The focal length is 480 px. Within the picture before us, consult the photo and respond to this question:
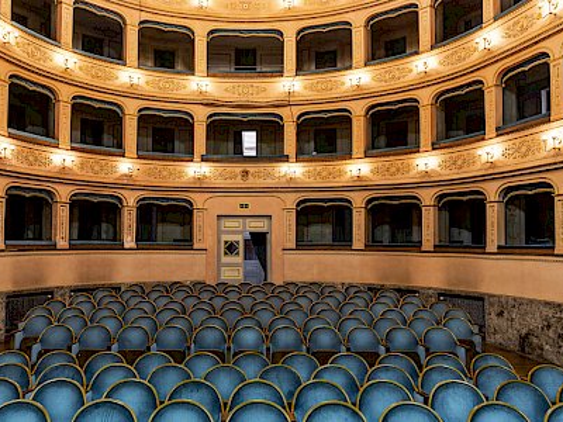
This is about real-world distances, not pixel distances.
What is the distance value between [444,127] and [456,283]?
5.63 meters

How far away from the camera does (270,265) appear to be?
19345 millimetres

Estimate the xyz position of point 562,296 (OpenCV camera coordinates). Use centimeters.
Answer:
(650, 198, 1185)

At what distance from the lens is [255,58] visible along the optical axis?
21.2 meters

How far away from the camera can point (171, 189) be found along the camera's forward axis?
18573mm

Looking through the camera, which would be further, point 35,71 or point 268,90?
point 268,90

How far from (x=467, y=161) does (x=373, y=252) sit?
15.2 ft

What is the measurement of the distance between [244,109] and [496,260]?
10.6m

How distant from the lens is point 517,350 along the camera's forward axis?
13.0 meters

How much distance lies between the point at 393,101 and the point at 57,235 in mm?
12851

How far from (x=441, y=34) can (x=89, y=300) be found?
14.7 metres

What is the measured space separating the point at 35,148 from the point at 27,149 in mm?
394

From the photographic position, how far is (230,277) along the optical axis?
1944 centimetres

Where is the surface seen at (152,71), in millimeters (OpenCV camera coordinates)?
(-4959, -5384, 18205)

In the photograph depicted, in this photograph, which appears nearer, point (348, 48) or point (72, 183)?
point (72, 183)

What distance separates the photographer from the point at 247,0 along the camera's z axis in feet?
63.9

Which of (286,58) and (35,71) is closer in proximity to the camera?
(35,71)

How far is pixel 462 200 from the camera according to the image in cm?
1808

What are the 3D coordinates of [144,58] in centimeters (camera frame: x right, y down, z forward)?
(-580, -644, 1995)

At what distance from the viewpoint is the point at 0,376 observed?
20.5 feet

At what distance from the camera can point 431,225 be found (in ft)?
55.5
